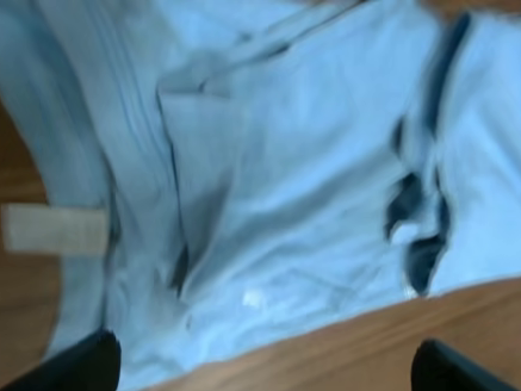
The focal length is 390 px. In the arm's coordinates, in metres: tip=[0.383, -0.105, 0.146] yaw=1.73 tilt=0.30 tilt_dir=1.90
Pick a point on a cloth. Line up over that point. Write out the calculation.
Cloth: pixel (209, 112)
Spot straight below the gripper: (196, 185)
Gap right in the image ~ 0.010 m
Gap up in the image ~ 0.037 m
Image right, in the arm's axes = (cos(yaw), sin(yaw)) = (cos(1.73), sin(1.73)) = (-0.159, 0.987)
Image up, in the arm's axes = (-sin(yaw), cos(yaw)) = (-0.987, -0.159)
Move = gap right * image right + gap up * image up = 0.010 * (-0.159, 0.987) + 0.037 * (-0.987, -0.159) = (-0.038, 0.004) m
Goal = tip + move = (0.383, -0.105) + (-0.038, 0.004) = (0.345, -0.101) m
Length of the move = sqrt((-0.038)**2 + 0.004**2) = 0.038 m
Already lined up (within 0.02 m)? 0.038 >= 0.02, so no
